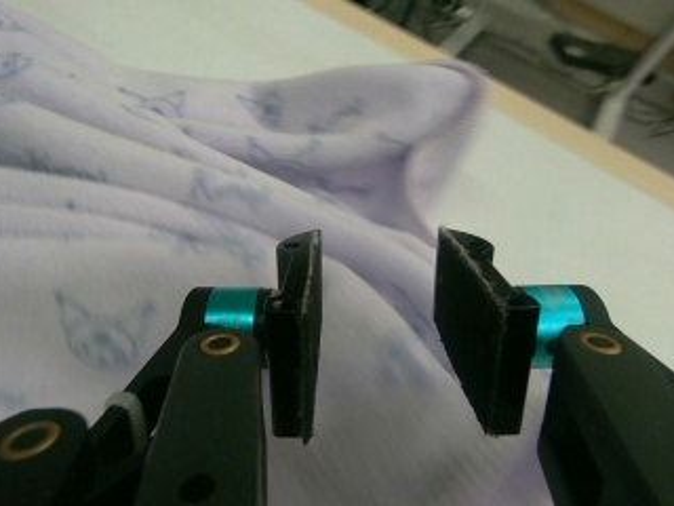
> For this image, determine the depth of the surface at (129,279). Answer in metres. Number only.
0.159
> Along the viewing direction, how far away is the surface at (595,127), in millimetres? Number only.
1510
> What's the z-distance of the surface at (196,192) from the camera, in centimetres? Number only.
17.0
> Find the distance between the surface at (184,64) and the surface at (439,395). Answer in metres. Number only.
0.214
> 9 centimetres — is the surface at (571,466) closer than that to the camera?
Yes.
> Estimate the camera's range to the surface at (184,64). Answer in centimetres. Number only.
24.9
